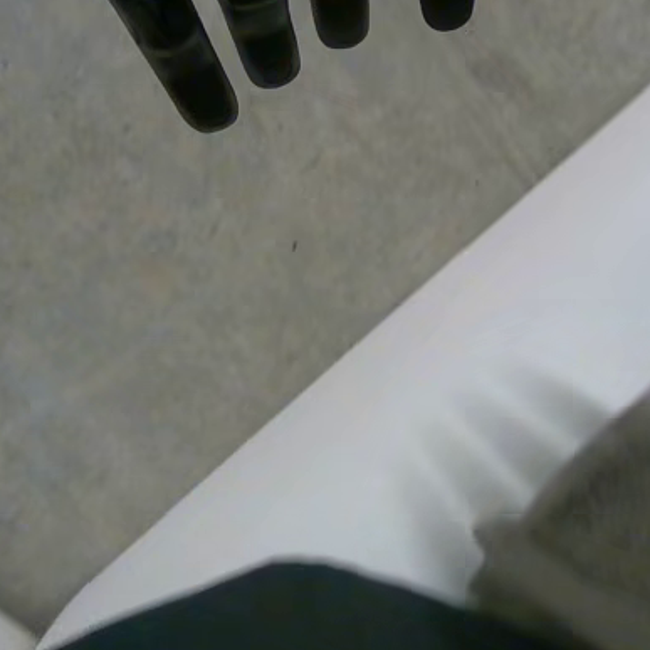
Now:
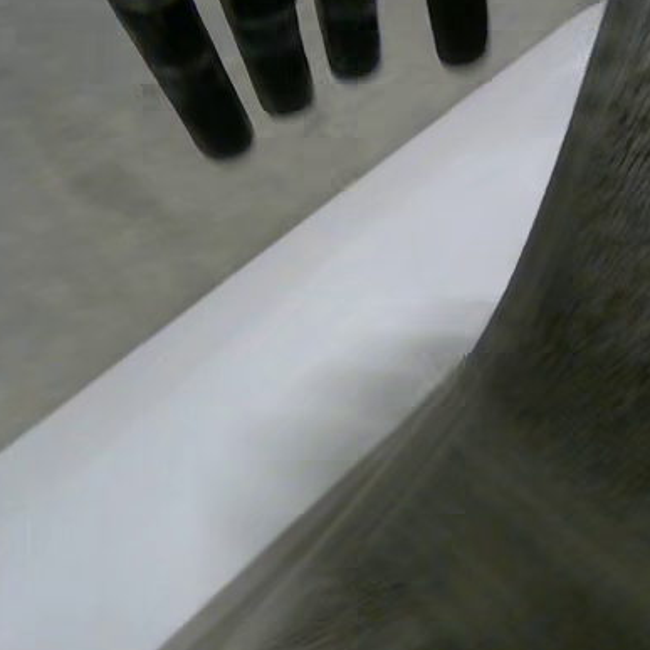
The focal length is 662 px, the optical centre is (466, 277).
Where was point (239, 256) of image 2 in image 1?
[590, 125]
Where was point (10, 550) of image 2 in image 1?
[501, 327]
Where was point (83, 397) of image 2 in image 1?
[486, 238]
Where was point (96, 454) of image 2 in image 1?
[534, 272]
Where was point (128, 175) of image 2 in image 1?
[507, 59]
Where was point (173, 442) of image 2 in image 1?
[611, 260]
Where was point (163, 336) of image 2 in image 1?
[540, 192]
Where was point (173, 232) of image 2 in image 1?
[540, 106]
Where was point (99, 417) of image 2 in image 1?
[517, 249]
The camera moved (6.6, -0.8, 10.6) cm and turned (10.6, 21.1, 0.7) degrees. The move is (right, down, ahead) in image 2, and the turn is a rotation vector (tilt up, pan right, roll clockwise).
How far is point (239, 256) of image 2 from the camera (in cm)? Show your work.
Match in image 1: (590, 125)
Lens distortion: small
With the camera's turn undone = (590, 125) rotated by (-10.6, -21.1, -0.7) degrees = (342, 251)
Disparity in x = 342 - 239 = 103 px
Pixels from centre = 342 - 466 = -124 px
Depth = (focal length * move right - pixels from centre * move ahead) / disparity = (662 * 6.6 - (-124) * 10.6) / 103 = (4369.2 - (-1314.4)) / 103 = 5683.6 / 103 = 55.2 cm
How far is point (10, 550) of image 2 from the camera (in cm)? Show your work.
Match in image 1: (501, 327)
Lens distortion: small
With the camera's turn undone = (501, 327) rotated by (-10.6, -21.1, -0.7) degrees = (248, 462)
Disparity in x = 248 - 10 = 238 px
Pixels from centre = 248 - 466 = -218 px
Depth = (focal length * move right - pixels from centre * move ahead) / disparity = (662 * 6.6 - (-218) * 10.6) / 238 = (4369.2 - (-2310.8)) / 238 = 6680 / 238 = 28.1 cm
